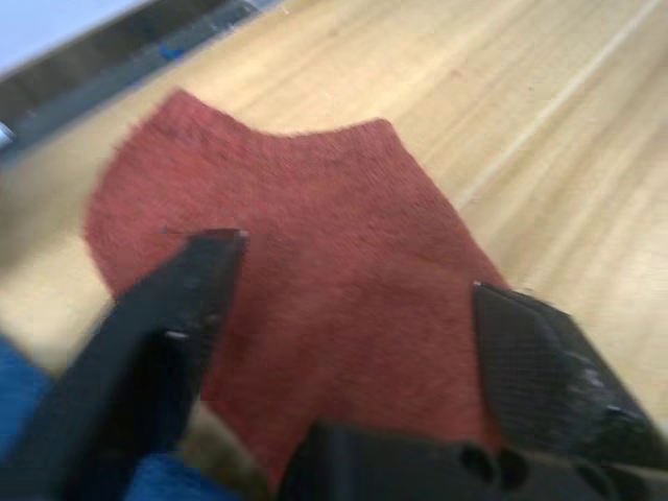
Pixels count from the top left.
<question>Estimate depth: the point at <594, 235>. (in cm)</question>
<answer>13.2 cm</answer>
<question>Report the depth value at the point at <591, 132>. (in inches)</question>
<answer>6.0 in</answer>
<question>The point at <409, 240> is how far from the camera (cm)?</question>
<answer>11.8 cm</answer>
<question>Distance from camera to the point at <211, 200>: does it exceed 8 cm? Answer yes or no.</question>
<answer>yes</answer>
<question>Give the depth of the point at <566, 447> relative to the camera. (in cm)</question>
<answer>6.7 cm</answer>
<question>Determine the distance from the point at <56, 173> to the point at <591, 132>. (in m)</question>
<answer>0.188 m</answer>
